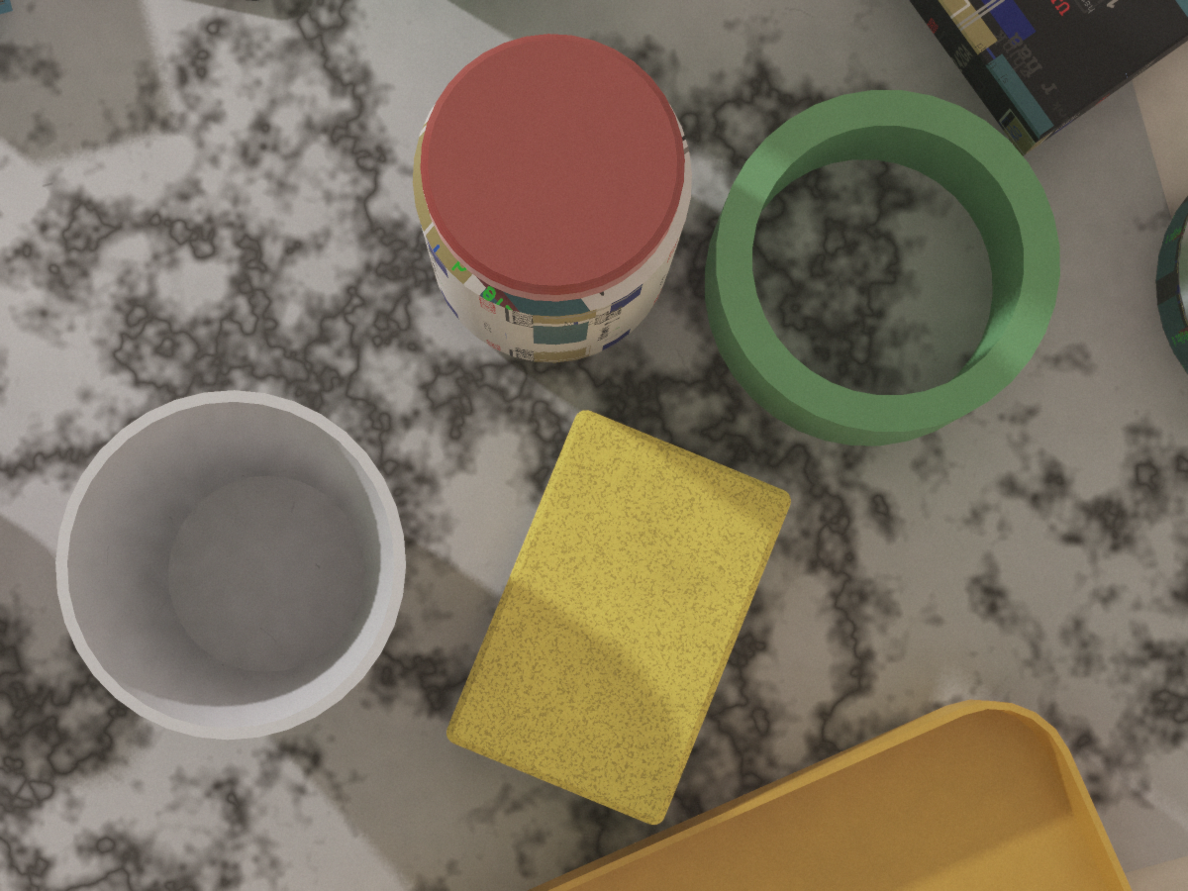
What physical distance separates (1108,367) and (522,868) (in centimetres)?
22.8

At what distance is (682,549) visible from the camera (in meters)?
0.687

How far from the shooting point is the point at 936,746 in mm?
717

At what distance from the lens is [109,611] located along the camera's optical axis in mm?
659

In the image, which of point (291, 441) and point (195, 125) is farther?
point (195, 125)

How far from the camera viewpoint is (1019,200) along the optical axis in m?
0.685

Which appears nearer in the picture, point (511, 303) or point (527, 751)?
point (511, 303)

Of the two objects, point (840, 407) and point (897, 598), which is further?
point (897, 598)

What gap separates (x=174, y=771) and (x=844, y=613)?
201 mm

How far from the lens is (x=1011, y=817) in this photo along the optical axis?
0.716 m

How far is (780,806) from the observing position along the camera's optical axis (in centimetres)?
71.4

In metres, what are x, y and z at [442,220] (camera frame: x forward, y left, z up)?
(0.601, 0.037, 0.055)

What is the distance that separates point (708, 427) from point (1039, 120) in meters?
0.131

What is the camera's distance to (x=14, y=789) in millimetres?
713

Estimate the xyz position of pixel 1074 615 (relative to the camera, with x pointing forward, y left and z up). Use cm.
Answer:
(72.4, -14.2, -5.0)

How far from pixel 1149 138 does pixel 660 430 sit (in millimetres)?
172

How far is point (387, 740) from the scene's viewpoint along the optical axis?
0.717 meters
